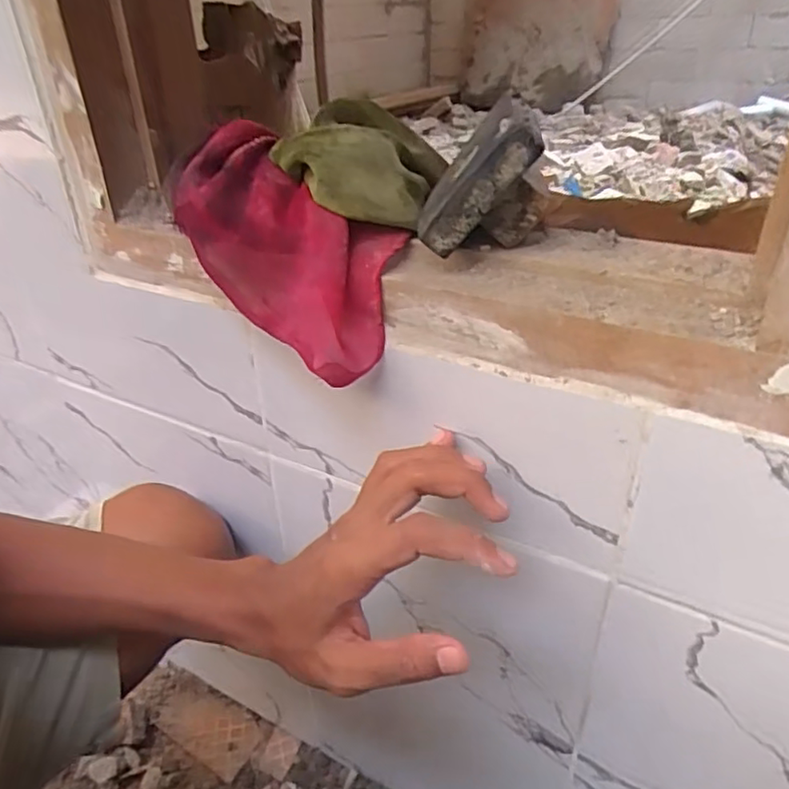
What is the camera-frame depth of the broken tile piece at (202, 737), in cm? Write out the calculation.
Edge pixels: (168, 697), (250, 758)
Actual size across the view ~ 11.7 cm
Apparent size = sqrt((250 - 168)**2 + (758 - 697)**2) = 102 px
Focal length ~ 630 px
Depth = focal length * actual size / apparent size = 630 * 11.7 / 102 = 72.3 cm
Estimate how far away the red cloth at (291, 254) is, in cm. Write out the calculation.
Edge pixels: (174, 177), (385, 337)
Actual size across the view ~ 16.3 cm
Apparent size = sqrt((385 - 174)**2 + (337 - 177)**2) = 265 px
Depth = focal length * actual size / apparent size = 630 * 16.3 / 265 = 38.8 cm
